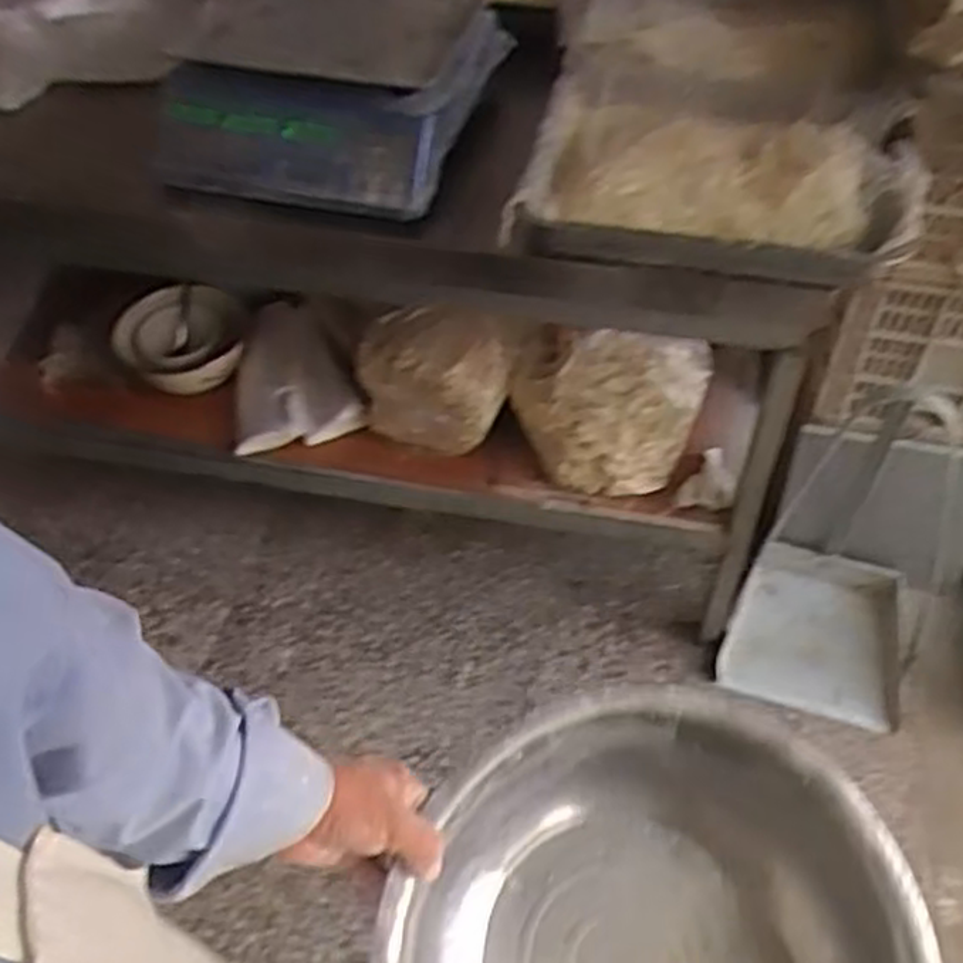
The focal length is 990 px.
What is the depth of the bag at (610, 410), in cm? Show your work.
Opposite edges: (509, 387), (708, 387)
True span ≈ 27.0 cm
Span in pixels = 708 − 509 = 199 px
Distance = focal length × true span ÷ span in pixels = 990 × 27.0 ÷ 199 = 134.3 cm
